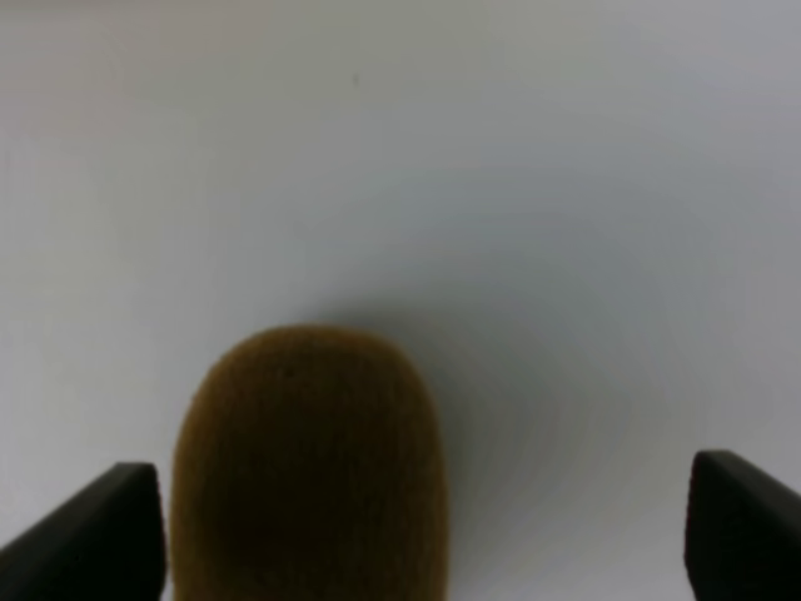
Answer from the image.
From the wrist camera view, how far is the brown kiwi at pixel (309, 497) from the fingertips? Roughly is fine.
Answer: around 0.02 meters
